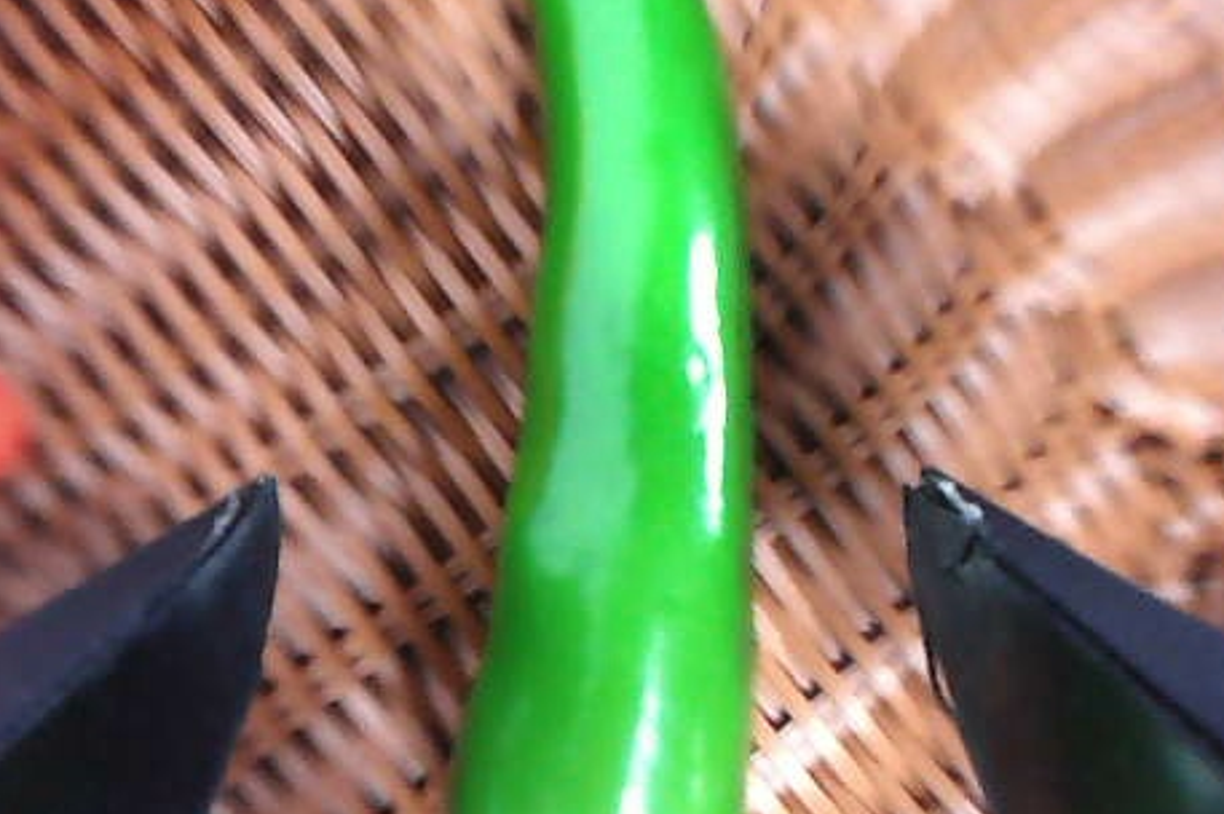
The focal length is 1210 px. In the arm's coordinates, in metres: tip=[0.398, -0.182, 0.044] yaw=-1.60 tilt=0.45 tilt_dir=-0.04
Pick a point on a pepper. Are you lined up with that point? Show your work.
Pepper: at (620, 352)
Going straight down, the gripper lands at: (598, 515)
Gap right in the image ~ 0.002 m
Gap up in the image ~ 0.018 m
Image right, in the arm's axes = (cos(yaw), sin(yaw)) = (cos(-1.60), sin(-1.60)) = (-0.029, -1.000)
Image up, in the arm's axes = (-sin(yaw), cos(yaw)) = (1.000, -0.029)
Move = gap right * image right + gap up * image up = 0.002 * (-0.029, -1.000) + 0.018 * (1.000, -0.029) = (0.018, -0.003) m
New position = tip + move = (0.398, -0.182) + (0.018, -0.003) = (0.416, -0.185) m
Distance to move = sqrt(0.018**2 + (-0.003)**2) = 0.018 m
Lined up (within 0.02 m)? 0.018 < 0.02, so yes
